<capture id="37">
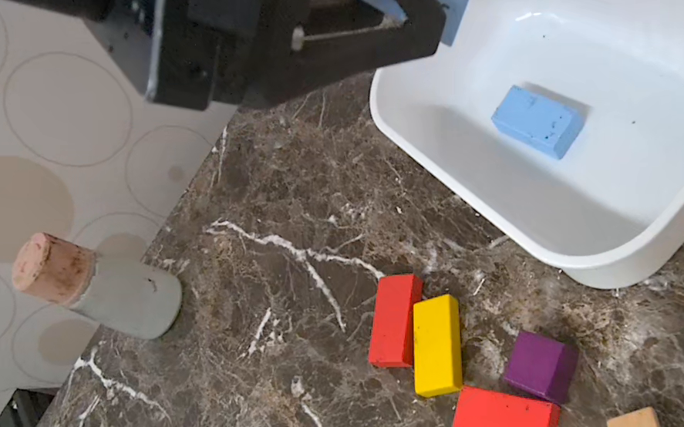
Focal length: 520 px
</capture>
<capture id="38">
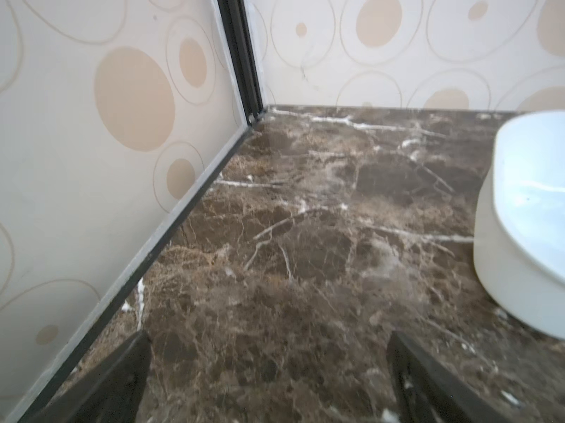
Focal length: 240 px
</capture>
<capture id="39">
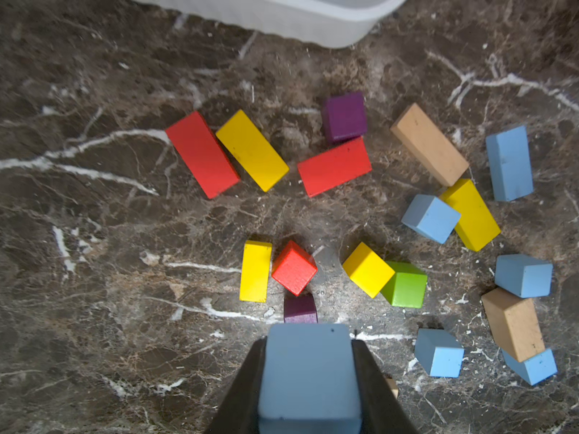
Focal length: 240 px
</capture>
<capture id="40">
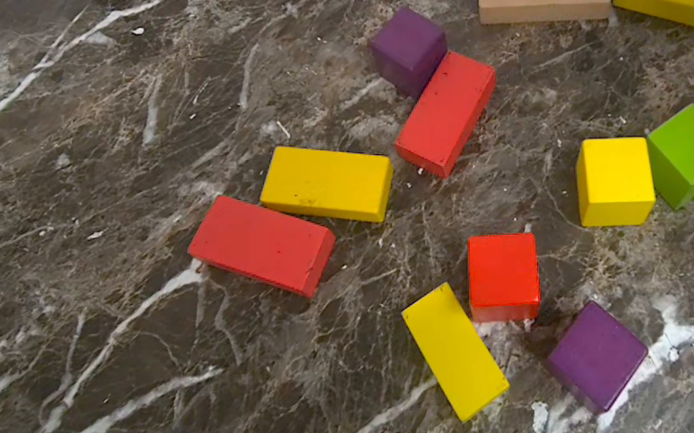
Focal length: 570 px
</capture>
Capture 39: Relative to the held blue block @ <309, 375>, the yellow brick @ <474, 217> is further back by 5.5 inches.
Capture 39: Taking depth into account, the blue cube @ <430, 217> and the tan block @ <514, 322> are 5.3 inches apart.
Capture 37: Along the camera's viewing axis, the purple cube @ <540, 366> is 10.2 inches out.
